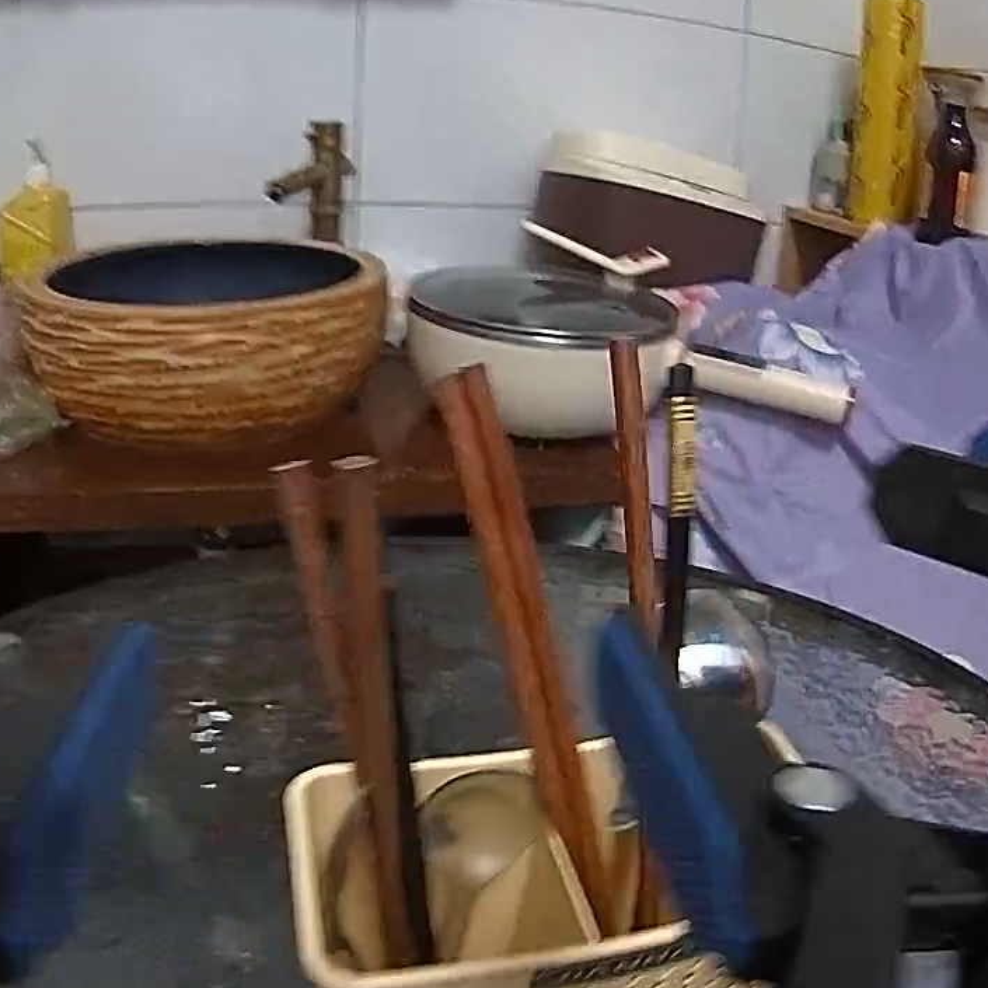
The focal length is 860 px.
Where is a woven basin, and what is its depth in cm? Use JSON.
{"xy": [205, 344], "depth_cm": 72.1}
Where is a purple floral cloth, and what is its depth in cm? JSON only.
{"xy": [967, 337], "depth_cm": 85.6}
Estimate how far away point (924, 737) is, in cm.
41.9
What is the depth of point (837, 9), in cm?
116.9
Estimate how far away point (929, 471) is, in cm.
13.0
